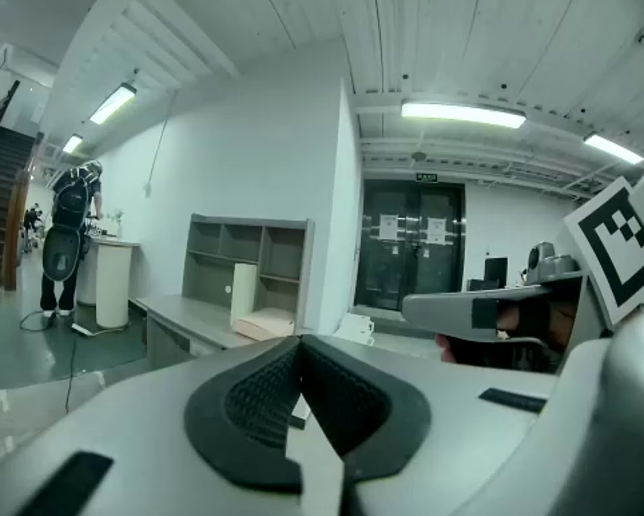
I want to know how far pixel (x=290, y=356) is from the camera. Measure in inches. around 3.9 in
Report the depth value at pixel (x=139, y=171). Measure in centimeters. around 150.6 cm
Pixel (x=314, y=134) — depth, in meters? around 1.131 m
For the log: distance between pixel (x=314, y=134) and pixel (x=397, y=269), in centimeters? around 313.9 cm
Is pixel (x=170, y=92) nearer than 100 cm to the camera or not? no
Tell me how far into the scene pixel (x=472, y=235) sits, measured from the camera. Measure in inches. around 134.4 in
